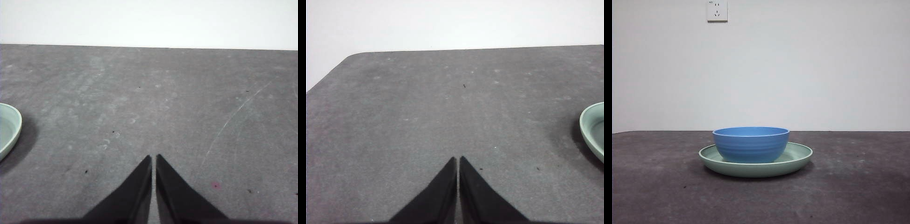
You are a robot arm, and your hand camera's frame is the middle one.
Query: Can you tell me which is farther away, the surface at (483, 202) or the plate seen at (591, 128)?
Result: the plate seen at (591, 128)
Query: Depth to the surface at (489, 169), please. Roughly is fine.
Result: approx. 27 cm
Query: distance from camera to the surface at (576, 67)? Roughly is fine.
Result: approx. 56 cm
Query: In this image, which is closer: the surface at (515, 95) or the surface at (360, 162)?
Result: the surface at (360, 162)
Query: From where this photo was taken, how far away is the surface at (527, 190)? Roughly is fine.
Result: approx. 24 cm
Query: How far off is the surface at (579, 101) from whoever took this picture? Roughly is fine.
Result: approx. 41 cm
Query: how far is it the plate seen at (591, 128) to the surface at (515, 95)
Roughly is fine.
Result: approx. 15 cm
